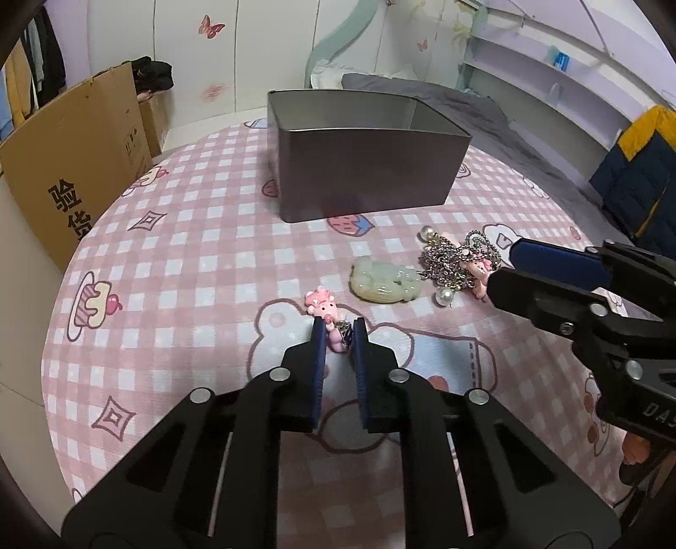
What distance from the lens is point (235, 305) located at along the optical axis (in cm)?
12.9

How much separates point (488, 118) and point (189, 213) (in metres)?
1.555

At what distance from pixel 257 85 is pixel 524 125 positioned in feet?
5.204

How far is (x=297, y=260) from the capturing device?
153 millimetres

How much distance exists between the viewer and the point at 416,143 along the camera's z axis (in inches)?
5.98

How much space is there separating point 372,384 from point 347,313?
6.1 centimetres

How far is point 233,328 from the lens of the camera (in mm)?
121

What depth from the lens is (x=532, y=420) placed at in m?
0.098

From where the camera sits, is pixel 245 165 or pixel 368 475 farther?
pixel 245 165

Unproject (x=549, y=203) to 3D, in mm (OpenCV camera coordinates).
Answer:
(285, -78, 265)

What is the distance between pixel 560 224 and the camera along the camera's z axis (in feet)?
0.769

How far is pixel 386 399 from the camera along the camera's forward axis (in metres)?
0.070

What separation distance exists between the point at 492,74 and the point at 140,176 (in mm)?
1962

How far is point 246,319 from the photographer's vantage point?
12.5 cm

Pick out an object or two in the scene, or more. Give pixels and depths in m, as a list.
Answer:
- pink charm (323, 306): 0.133 m

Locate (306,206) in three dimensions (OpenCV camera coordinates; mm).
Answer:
(-22, -35, 167)

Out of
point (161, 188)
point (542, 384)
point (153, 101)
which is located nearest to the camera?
point (542, 384)

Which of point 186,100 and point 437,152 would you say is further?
point 186,100
